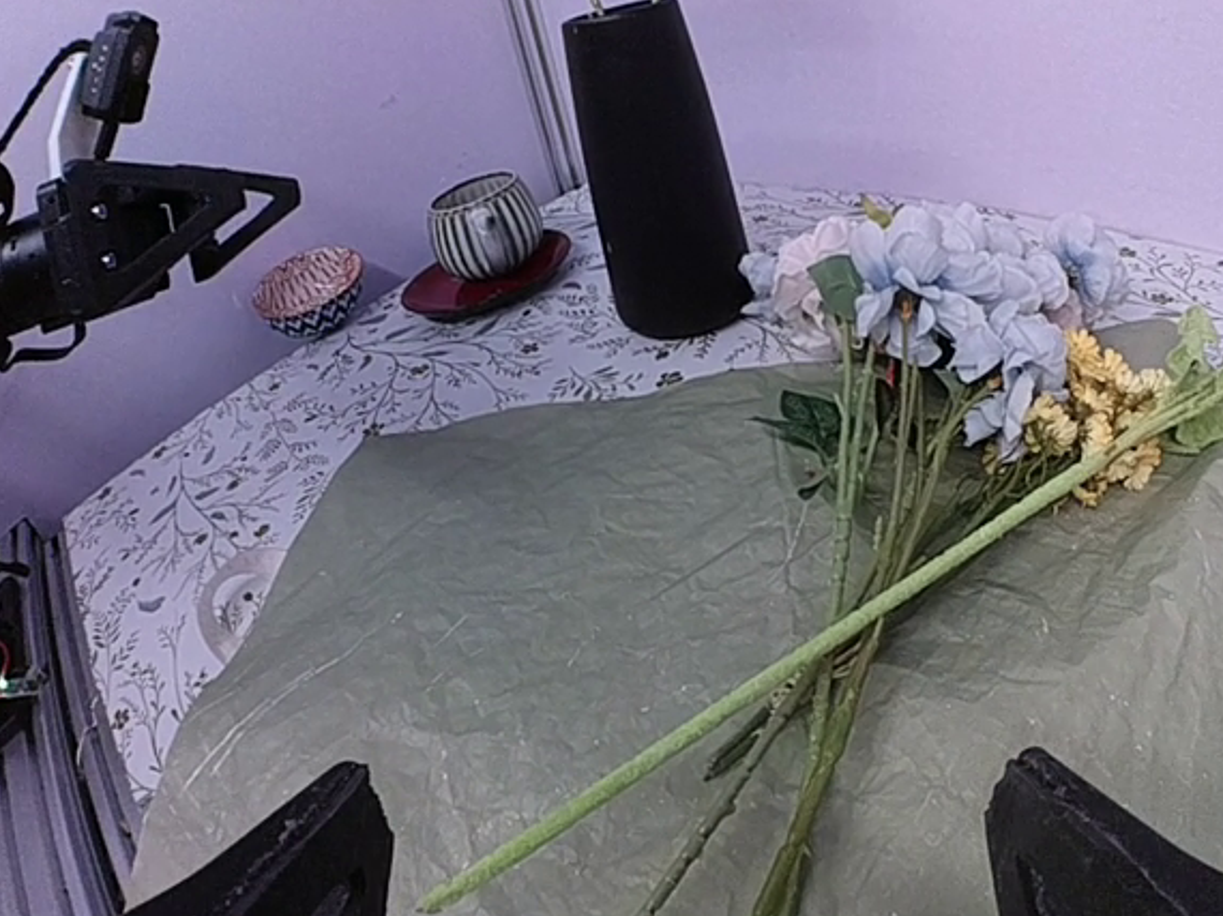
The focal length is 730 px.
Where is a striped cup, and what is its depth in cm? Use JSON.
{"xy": [488, 222], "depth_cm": 55.3}
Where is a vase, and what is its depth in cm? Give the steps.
Pixel: (672, 239)
Endpoints: (590, 185), (725, 155)
Span in pixels = sqrt((725 - 590)^2 + (185 - 155)^2) = 138 px
Actual span: about 8.5 cm
Depth = focal length * actual span / span in pixels = 730 * 8.5 / 138 = 45.0 cm
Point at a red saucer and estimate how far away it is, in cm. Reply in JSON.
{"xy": [440, 297], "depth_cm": 60.5}
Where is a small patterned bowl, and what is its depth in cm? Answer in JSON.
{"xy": [305, 297], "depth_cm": 62.3}
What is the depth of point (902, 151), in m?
0.59
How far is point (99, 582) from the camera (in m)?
0.39
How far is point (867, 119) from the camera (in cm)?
59.3
